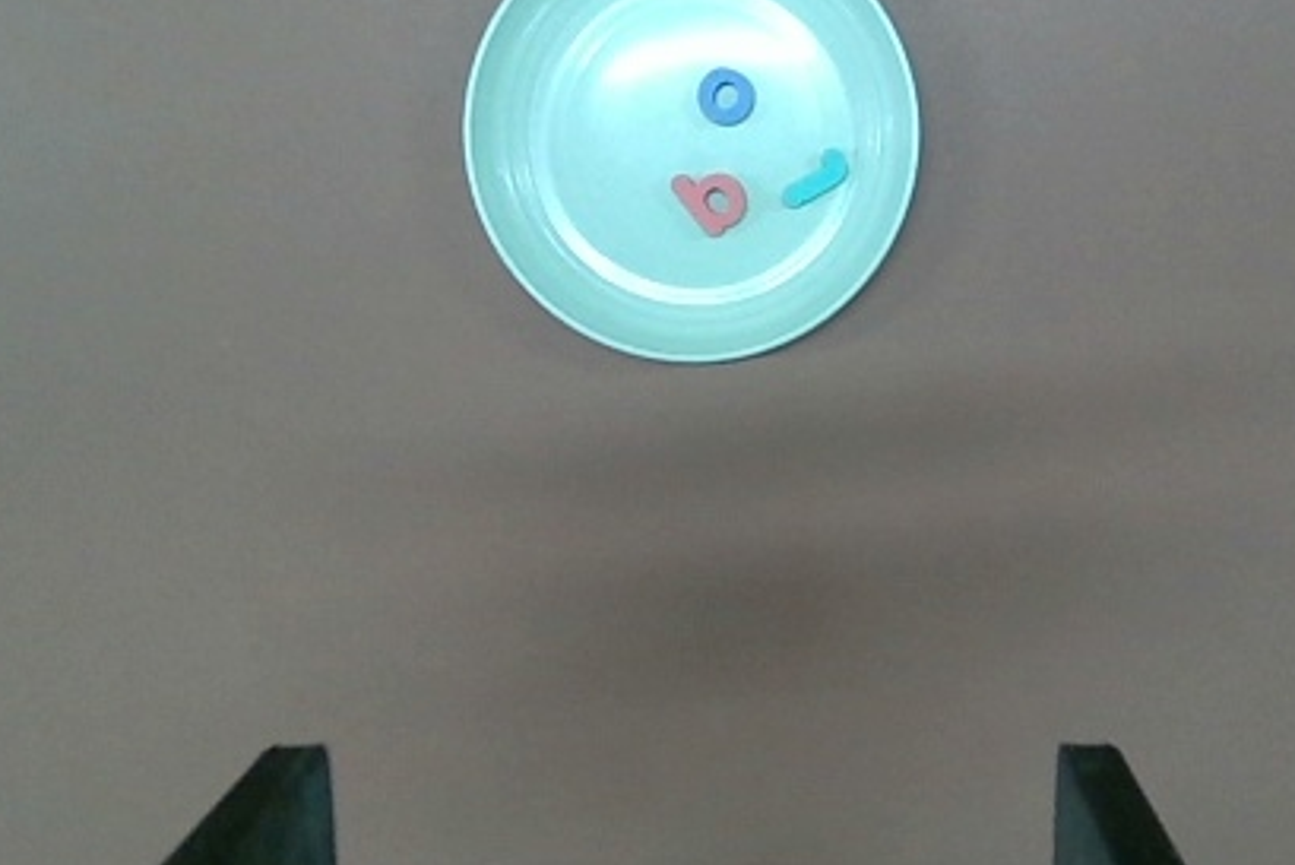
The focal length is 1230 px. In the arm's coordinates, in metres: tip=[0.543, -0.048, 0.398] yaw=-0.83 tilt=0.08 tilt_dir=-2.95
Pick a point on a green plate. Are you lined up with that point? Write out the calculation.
Green plate: at (691, 118)
Spot straight below the gripper: (789, 312)
Offset right in the image ≈ -0.043 m
Offset up in the image ≈ 0.085 m
Image right, in the arm's axes = (cos(yaw), sin(yaw)) = (cos(-0.83), sin(-0.83)) = (0.675, -0.738)
Image up, in the arm's axes = (-sin(yaw), cos(yaw)) = (0.738, 0.675)
Move = offset right × image right + offset up × image up = -0.043 × (0.675, -0.738) + 0.085 × (0.738, 0.675) = (0.034, 0.089) m
Goal = tip + move = (0.543, -0.048) + (0.034, 0.089) = (0.577, 0.041) m
Length of the move = √(0.034² + 0.089²) = 0.095 m
Lined up (within 0.02 m)? 0.095 ≥ 0.02, so no
